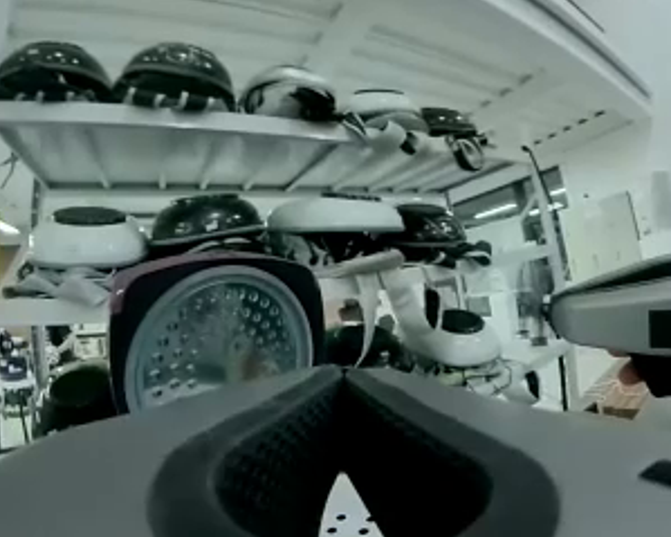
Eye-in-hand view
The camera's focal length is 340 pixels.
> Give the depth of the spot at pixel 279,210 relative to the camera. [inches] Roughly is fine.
I'd say 38 in.
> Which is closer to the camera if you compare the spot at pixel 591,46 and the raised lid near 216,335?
The raised lid near 216,335, by the look of it.
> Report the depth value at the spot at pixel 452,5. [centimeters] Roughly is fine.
It's 127 cm away.
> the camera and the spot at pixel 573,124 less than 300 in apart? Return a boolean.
true
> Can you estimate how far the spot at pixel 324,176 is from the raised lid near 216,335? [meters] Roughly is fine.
I'd say 1.07 m.
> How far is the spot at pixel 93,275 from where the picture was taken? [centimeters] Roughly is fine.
60 cm or so.
